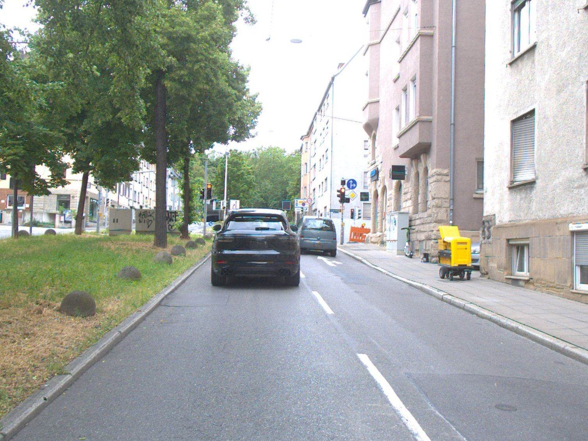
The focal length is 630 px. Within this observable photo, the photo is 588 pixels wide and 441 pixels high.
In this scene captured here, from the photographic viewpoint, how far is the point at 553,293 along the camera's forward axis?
13.9 metres

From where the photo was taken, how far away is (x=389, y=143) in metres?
32.6

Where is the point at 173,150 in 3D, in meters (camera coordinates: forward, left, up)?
(24.31, 4.68, 2.58)

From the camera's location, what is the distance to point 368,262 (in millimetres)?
23603

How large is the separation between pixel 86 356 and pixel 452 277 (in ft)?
43.5

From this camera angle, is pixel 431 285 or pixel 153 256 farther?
pixel 153 256

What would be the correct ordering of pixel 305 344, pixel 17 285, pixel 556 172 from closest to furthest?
1. pixel 305 344
2. pixel 17 285
3. pixel 556 172

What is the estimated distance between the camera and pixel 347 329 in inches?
346

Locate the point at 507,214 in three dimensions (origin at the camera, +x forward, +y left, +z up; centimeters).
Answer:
(1700, -573, 17)

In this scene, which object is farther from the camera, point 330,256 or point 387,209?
point 387,209

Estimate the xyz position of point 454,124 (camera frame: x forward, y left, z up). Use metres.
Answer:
(23.75, -6.03, 3.45)

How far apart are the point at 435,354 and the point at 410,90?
785 inches

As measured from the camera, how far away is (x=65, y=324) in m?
7.82

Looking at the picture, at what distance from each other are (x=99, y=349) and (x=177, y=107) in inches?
610

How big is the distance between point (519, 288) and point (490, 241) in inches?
120

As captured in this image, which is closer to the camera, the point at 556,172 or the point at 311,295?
the point at 311,295

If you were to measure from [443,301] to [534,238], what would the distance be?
10.8 feet

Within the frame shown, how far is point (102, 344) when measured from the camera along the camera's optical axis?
7.01 m

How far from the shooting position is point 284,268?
13157 mm

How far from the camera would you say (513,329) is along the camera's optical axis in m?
10.2

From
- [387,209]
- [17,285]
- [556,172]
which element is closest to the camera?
[17,285]

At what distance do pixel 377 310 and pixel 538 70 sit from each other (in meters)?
7.90

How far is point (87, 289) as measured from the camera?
10.3m
